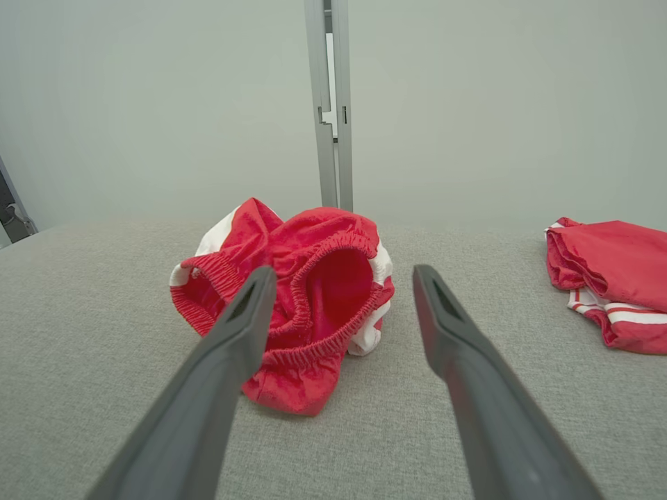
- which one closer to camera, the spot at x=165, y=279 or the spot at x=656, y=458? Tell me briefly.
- the spot at x=656, y=458
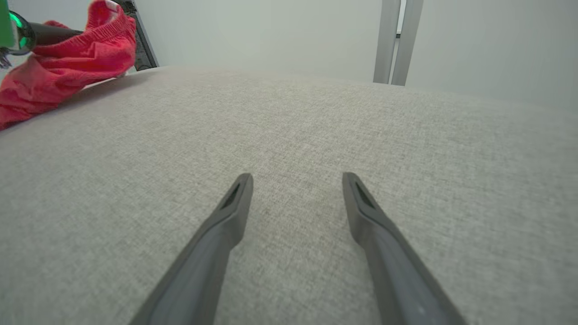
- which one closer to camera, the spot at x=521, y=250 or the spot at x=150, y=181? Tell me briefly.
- the spot at x=521, y=250
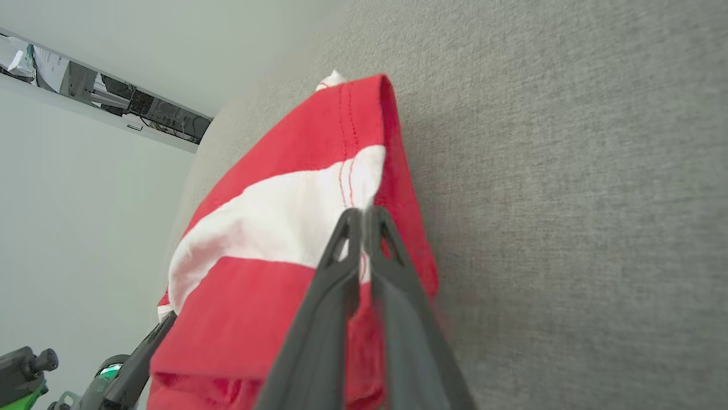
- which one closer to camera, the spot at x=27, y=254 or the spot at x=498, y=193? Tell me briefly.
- the spot at x=498, y=193
